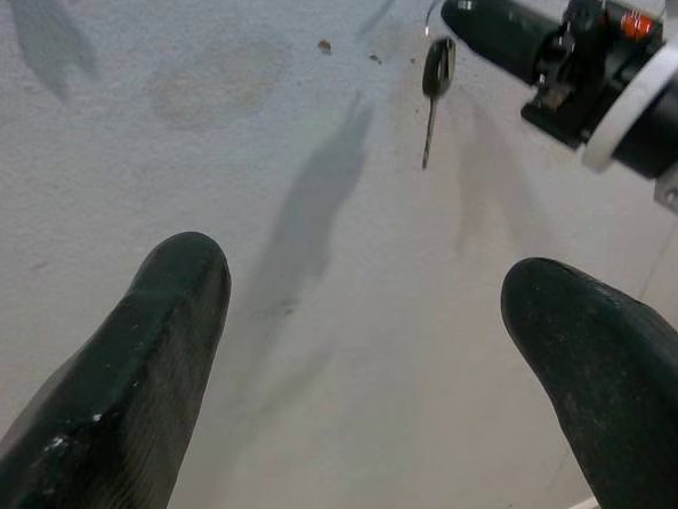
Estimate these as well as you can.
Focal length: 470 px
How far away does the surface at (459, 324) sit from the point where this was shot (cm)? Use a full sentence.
From where the picture was taken, the surface at (459, 324) is about 45.4 cm away.
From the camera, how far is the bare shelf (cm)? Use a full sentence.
I can't tell, because I don't see any bare shelf.
